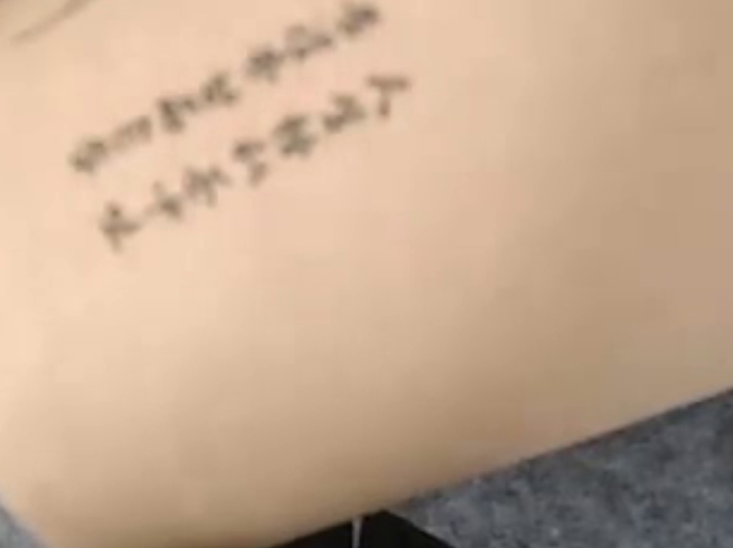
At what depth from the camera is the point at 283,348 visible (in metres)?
0.08

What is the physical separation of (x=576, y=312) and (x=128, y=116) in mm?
36

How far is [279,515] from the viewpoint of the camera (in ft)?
0.32

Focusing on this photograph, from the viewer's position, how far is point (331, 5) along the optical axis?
7.8cm

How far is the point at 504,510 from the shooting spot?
136 mm

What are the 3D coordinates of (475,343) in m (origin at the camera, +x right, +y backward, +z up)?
(0.008, -0.082, -0.005)

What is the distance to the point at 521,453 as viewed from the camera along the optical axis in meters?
0.09

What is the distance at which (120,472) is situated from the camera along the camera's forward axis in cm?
9.2

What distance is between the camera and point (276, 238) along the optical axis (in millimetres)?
82

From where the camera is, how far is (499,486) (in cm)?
13.7

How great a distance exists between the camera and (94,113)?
84 mm

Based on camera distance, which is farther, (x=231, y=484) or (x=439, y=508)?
(x=439, y=508)

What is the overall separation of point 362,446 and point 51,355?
26 millimetres

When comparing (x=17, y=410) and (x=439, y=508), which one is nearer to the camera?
(x=17, y=410)

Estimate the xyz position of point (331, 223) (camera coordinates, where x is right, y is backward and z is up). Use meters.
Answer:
(-0.003, -0.080, 0.004)

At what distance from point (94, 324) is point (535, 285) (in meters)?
0.04

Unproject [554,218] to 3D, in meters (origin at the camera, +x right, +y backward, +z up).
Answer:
(0.013, -0.077, 0.004)

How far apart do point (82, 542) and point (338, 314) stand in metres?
0.03
